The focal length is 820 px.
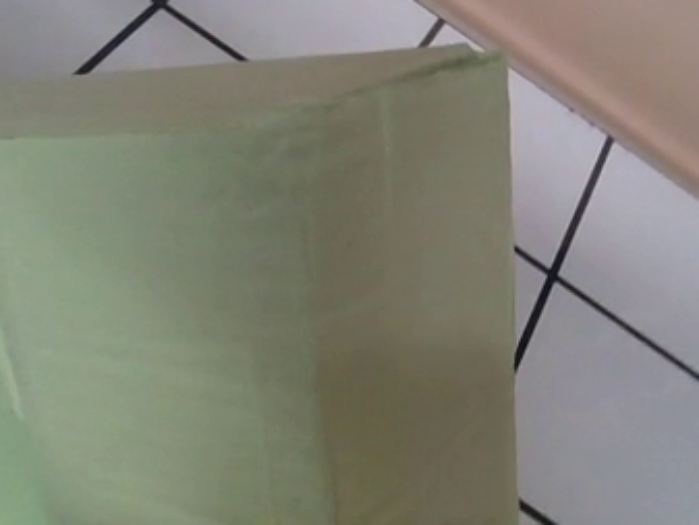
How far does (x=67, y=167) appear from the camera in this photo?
0.085 metres

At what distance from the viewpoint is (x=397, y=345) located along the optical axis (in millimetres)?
90

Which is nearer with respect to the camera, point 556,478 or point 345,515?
point 345,515

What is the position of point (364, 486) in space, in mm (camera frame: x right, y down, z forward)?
(1, 24, 87)

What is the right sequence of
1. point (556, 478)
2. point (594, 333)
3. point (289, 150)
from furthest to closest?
point (594, 333) → point (556, 478) → point (289, 150)

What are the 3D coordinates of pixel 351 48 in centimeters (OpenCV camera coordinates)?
(0.0, -9.5, 37.1)

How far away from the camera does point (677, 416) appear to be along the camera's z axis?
339mm

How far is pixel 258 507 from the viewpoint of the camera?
8.5cm

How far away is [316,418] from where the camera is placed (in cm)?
8.1

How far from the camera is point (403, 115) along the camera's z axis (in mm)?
90

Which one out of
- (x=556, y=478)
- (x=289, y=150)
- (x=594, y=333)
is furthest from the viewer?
(x=594, y=333)

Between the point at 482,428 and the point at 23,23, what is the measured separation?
0.893 ft

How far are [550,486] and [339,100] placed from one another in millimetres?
250

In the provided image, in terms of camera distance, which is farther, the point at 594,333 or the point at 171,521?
the point at 594,333

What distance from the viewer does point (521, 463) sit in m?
0.299

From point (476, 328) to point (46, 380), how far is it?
0.053m

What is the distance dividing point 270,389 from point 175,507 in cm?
2.1

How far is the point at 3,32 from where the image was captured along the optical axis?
30.3 cm

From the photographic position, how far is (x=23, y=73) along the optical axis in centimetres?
29.7

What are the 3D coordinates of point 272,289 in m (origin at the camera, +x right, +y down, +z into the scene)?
(-0.007, 0.003, 0.079)

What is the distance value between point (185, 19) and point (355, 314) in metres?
0.287

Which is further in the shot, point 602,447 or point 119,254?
point 602,447
